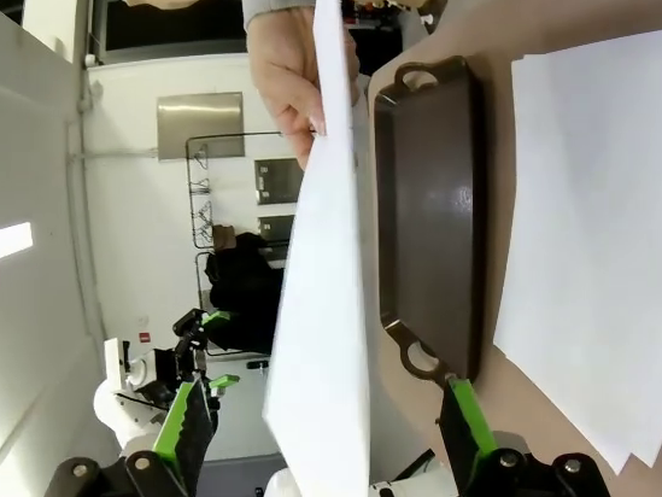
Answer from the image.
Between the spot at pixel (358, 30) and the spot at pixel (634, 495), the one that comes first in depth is the spot at pixel (634, 495).
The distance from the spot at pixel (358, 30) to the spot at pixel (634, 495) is nine feet.
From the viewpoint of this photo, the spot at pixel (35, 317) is nine feet away.
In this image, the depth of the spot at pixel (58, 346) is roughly ten feet.
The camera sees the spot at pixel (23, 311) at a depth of eight feet.
